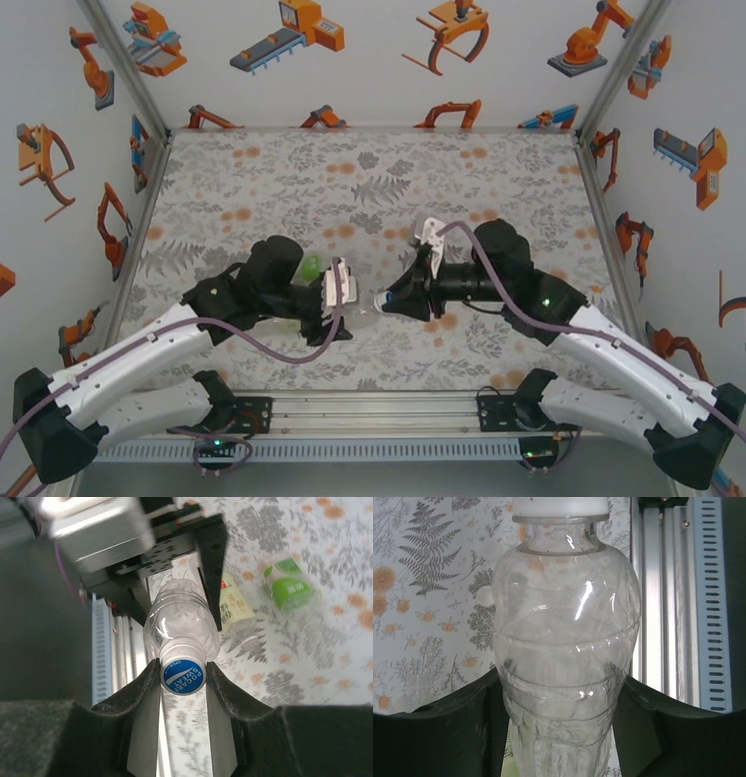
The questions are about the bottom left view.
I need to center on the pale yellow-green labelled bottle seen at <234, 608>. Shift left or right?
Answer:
right
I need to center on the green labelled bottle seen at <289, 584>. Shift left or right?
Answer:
right
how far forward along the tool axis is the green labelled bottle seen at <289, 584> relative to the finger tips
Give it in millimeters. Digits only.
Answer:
230
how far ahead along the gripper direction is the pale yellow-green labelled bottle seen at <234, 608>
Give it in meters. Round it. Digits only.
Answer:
0.20
